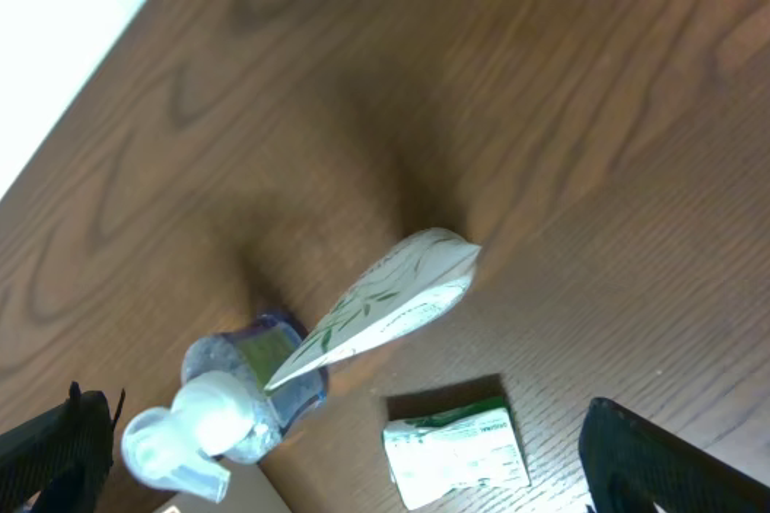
How far must you still advance to be level with the green-white packet seen at (x=452, y=449)? Give it in mm.
155

What direction, left or right, puts the gripper in line with the green-white packet seen at (x=452, y=449)?
right

